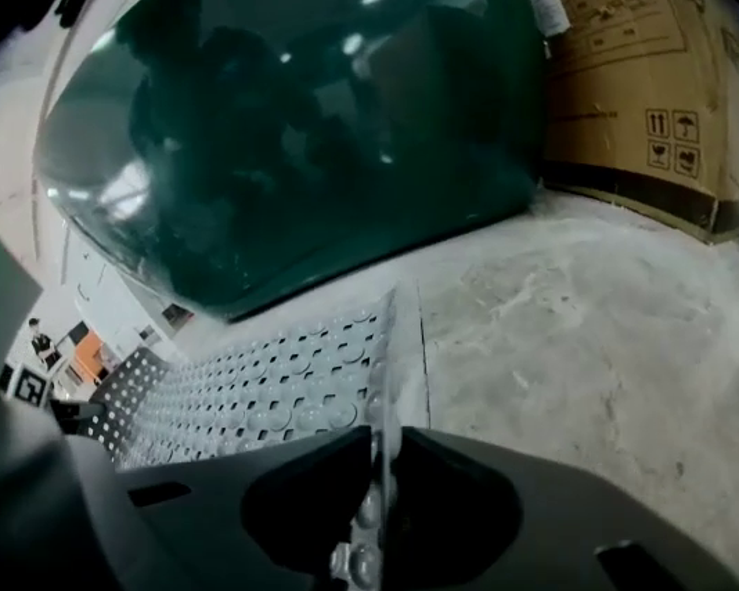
**What's the distance from my viewpoint to pixel <505, 223>?
1. 30.1 cm 2. 58.5 cm**
1. 30.1 cm

**Estimate how far from the lens pixel <249, 276> is.
1. 31.5 cm 2. 7.2 cm 3. 15.1 cm 4. 3.5 cm**
1. 31.5 cm

**From where this photo was taken, how far away is pixel <439, 211>?
1. 9.5 cm 2. 28.5 cm 3. 19.8 cm 4. 13.7 cm**
2. 28.5 cm

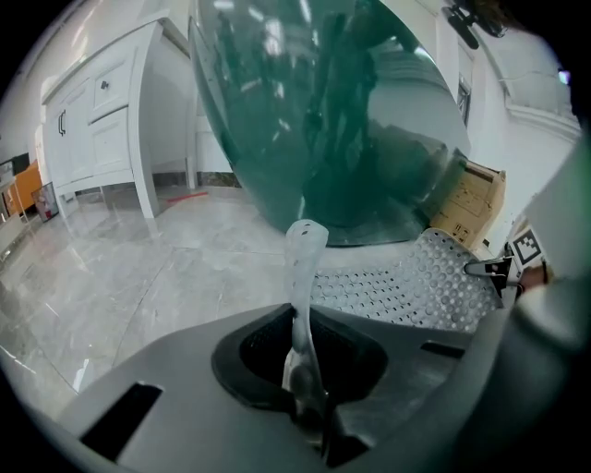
**What's the distance from my viewpoint to pixel <280, 120>?
1. 182.4 cm 2. 89.2 cm 3. 43.6 cm 4. 21.3 cm**
4. 21.3 cm

**Estimate how far from the lens pixel <280, 175> is.
1. 62.1 cm 2. 30.1 cm**
2. 30.1 cm

**From where this photo was taken, how far away is pixel <379, 313>?
1. 24.7 cm 2. 13.1 cm 3. 6.9 cm 4. 3.7 cm**
1. 24.7 cm

